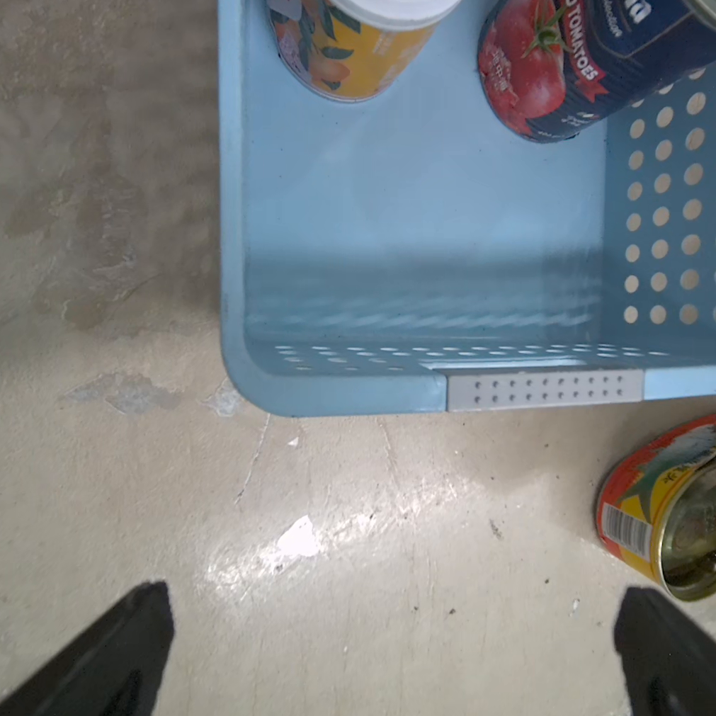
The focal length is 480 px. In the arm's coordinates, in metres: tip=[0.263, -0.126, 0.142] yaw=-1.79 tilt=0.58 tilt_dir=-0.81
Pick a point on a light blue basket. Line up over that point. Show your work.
Light blue basket: at (452, 266)
Spot straight below the gripper: (307, 463)
Gap right in the picture ≈ 0.070 m
Gap up in the picture ≈ 0.087 m
Picture right, in the arm's axes = (cos(yaw), sin(yaw)) = (cos(-1.79), sin(-1.79)) = (-0.217, -0.976)
Picture up, in the arm's axes = (-sin(yaw), cos(yaw)) = (0.976, -0.217)
Move = gap right × picture right + gap up × picture up = 0.070 × (-0.217, -0.976) + 0.087 × (0.976, -0.217) = (0.070, -0.087) m
Target = tip + move = (0.263, -0.126) + (0.070, -0.087) = (0.333, -0.213) m
Length of the move = √(0.070² + (-0.087)²) = 0.112 m
Lined up before the move (within 0.02 m)? 0.112 ≥ 0.02, so no
